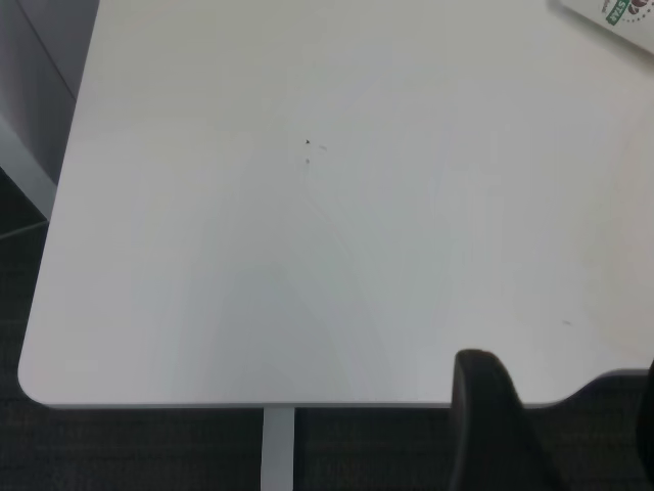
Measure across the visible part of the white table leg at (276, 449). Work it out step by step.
Real size ≈ 6.4 cm
Edges: (262, 449), (293, 449)
Size in pixels = 293 − 262 = 31 px
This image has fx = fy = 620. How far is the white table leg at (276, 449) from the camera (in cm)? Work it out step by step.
Distance from the camera = focal length × real size ÷ size in pixels = 620 × 6.4 ÷ 31 = 128.0 cm
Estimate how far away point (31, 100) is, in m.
0.727
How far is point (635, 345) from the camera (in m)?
0.491
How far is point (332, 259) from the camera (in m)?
0.530
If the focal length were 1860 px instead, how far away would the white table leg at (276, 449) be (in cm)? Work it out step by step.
Distance from the camera = focal length × real size ÷ size in pixels = 1860 × 6.4 ÷ 31 = 384.0 cm
